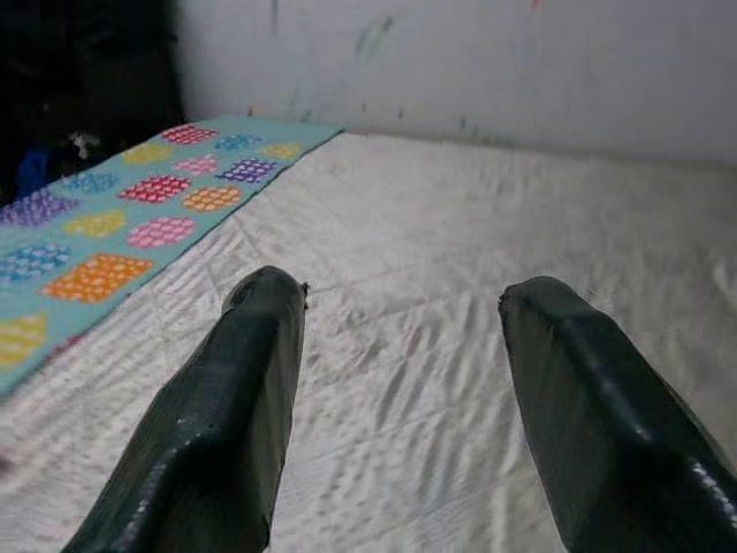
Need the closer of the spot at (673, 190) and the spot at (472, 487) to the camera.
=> The spot at (472, 487)
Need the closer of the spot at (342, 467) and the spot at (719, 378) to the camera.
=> The spot at (342, 467)
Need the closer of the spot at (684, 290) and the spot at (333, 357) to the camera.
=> The spot at (333, 357)
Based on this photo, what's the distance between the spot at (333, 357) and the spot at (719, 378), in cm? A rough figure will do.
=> 49 centimetres
